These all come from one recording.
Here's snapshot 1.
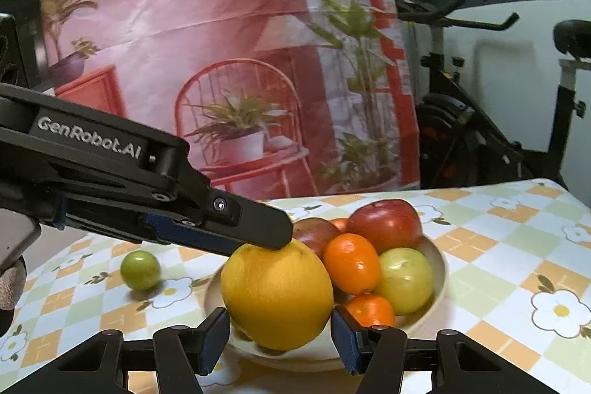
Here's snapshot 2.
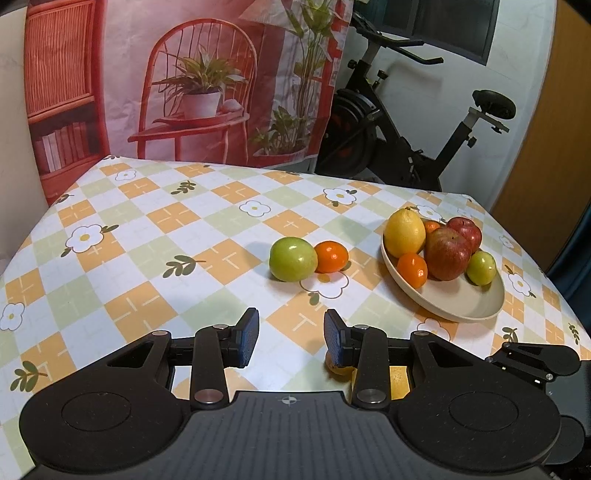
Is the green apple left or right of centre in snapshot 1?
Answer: right
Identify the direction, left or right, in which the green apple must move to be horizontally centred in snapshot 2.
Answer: left
